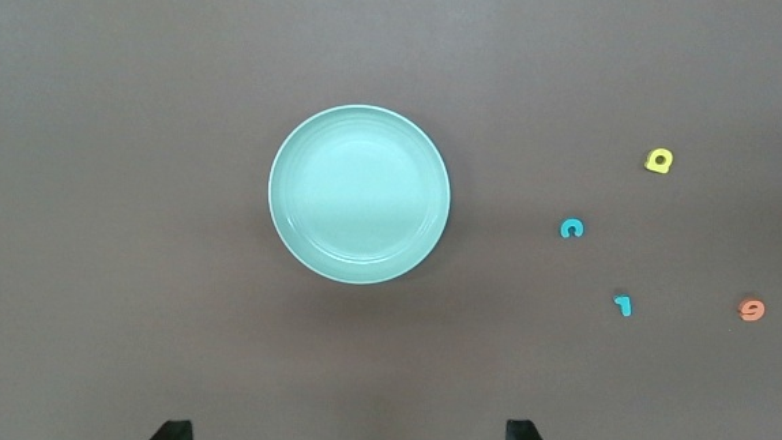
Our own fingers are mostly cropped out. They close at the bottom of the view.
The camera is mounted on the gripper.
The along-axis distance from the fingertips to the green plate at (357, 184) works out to 17.2 inches.
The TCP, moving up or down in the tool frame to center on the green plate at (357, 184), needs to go 3.0 inches up.
